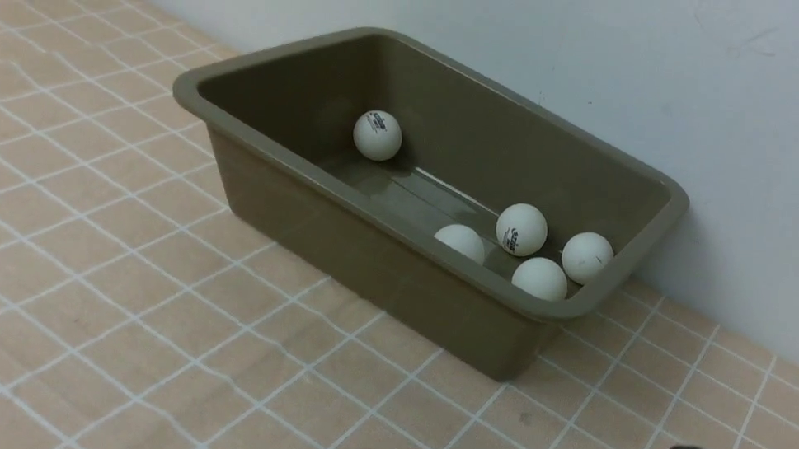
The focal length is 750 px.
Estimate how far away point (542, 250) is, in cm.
60.4
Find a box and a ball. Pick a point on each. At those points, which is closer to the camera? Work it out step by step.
Box: at (354, 211), depth ~ 42.4 cm
Ball: at (377, 128), depth ~ 60.9 cm
Comparison: 42.4 < 60.9
Closer to the camera: box
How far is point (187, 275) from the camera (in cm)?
47.4
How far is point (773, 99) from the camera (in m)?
0.507
